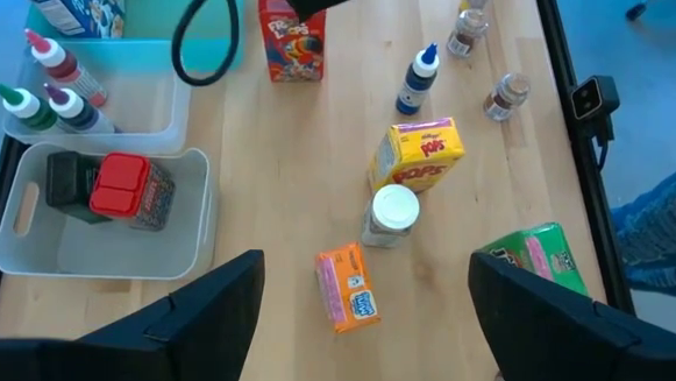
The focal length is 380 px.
Q1. Suppose the image were accidentally flipped top-to-bottom. On which side of centre would the red-lidded container at [134, 185] then be, left or right?
A1. left

Q2. If this image is rotated 90 degrees clockwise, would the white-capped jar at [392, 210] end up below or above the gripper?
A2. below

